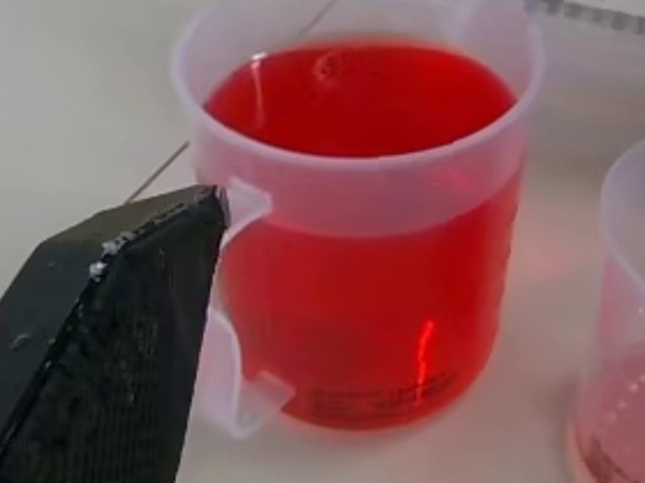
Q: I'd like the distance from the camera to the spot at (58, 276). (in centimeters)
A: 7.5 centimeters
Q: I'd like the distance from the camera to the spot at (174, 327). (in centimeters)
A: 8.6 centimeters
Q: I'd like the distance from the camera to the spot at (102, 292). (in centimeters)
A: 7.3 centimeters
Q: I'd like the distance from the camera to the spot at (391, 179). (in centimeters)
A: 19.1 centimeters
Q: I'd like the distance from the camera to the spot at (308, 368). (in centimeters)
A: 23.6 centimeters
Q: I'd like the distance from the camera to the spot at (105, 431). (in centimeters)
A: 7.3 centimeters
